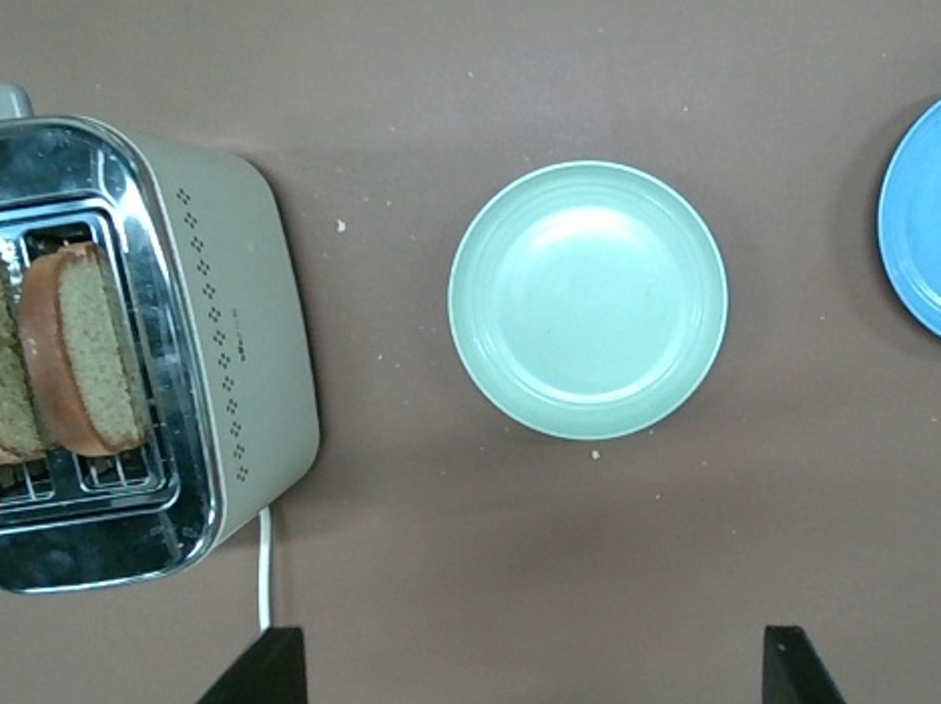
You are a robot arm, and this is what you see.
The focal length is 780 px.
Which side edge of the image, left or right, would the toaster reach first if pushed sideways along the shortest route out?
Left.
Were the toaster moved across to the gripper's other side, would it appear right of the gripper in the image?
Yes.
